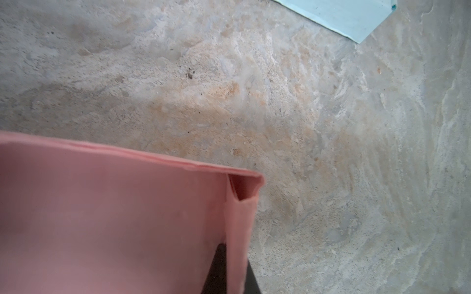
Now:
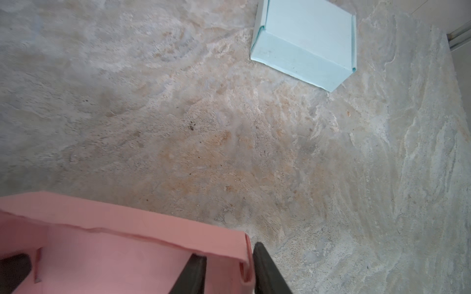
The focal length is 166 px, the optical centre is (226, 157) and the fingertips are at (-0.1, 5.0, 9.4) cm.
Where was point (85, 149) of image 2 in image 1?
[52, 95]
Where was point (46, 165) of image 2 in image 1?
[0, 112]
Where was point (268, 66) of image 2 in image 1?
[284, 6]
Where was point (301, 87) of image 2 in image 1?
[324, 36]
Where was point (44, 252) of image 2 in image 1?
out of view
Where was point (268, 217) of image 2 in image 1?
[284, 187]
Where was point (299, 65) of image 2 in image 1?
[325, 4]
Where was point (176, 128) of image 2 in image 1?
[171, 75]
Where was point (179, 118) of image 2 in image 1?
[174, 63]
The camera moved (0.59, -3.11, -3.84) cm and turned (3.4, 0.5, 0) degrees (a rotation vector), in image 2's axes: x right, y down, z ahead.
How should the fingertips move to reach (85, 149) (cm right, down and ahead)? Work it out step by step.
Match in image 1: (52, 95)
Lens distortion: small
Corrected for the turn = (52, 95) rotated by (-3.4, -0.5, 0) degrees = (52, 105)
Shift in y = 105 − 149 = -44 px
Pixels from centre = 105 − 157 = -52 px
Depth = (focal length × move down − pixels from centre × move ahead) / shift = (166 × (-3.11) − (-52) × (-3.84)) / (-44) = (-516.26 − 199.68) / (-44) = -715.94 / (-44) = 16.3 cm
Right of the camera = (x − centre x) × depth / focal length = (85 − 226) × 16.3 / 166 = -13.8 cm
Down from the camera = (y − centre y) × depth / focal length = (149 − 157) × 16.3 / 166 = -0.8 cm
From the fingertips = (right, down, depth) − fingertips = (-13.8, -0.8, 16.3) − (-0.1, 5.0, 9.4) = (-13.7, -5.8, 6.9) cm
Between the fingers? no
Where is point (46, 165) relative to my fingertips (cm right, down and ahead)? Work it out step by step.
Match in image 1: (0, 112)
Lens distortion: small
Corrected for the turn = (0, 112) rotated by (-3.4, -0.5, 0) degrees = (-1, 122)
Shift in x = -1 − 46 = -47 px
Pixels from centre = -1 − 226 = -227 px
Depth = (focal length × move right − pixels from centre × move ahead) / shift = (166 × 0.59 − (-227) × (-3.84)) / (-47) = (97.94 − 871.68) / (-47) = -773.74 / (-47) = 16.5 cm
Right of the camera ≈ -18.0 cm
Down from the camera ≈ 0.6 cm
From the fingertips = (right, down, depth) − fingertips = (-18.0, 0.6, 16.5) − (-0.1, 5.0, 9.4) = (-17.9, -4.4, 7.1) cm
Between the fingers? no
